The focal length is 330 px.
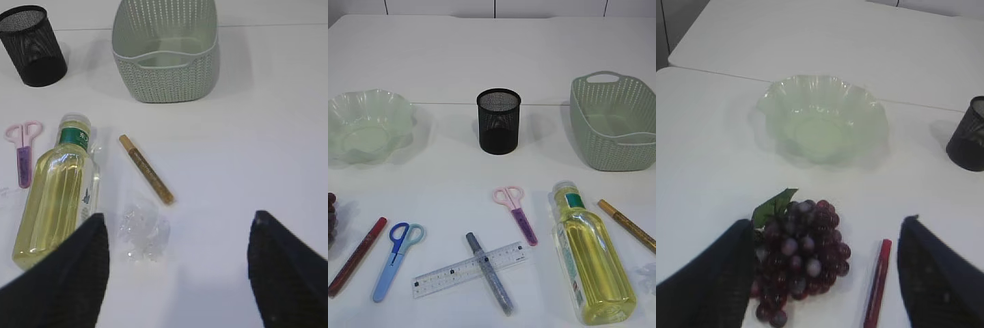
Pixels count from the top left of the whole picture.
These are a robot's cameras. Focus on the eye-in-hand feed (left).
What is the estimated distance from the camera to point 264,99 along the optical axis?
0.50 metres

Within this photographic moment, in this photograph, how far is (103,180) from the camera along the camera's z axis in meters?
0.44

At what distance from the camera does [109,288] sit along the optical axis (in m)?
0.35

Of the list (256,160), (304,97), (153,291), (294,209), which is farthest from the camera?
(304,97)

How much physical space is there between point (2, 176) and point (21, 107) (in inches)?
5.35

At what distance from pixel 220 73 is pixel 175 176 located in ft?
0.72

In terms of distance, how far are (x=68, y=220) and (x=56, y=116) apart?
0.23 metres

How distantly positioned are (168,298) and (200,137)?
0.22 m

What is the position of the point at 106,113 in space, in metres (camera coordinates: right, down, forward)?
(-0.087, -0.077, 0.516)

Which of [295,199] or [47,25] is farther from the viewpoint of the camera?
[47,25]

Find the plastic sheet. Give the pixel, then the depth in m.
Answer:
[143,233], 0.384 m

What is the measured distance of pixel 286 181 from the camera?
405 mm

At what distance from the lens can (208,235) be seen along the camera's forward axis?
374 mm

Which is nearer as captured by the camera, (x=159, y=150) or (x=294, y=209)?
(x=294, y=209)

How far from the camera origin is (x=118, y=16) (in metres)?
0.53

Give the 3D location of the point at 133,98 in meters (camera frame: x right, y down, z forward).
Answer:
(-0.048, -0.105, 0.532)

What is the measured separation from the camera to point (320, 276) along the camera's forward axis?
77 millimetres

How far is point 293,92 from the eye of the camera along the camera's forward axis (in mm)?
499
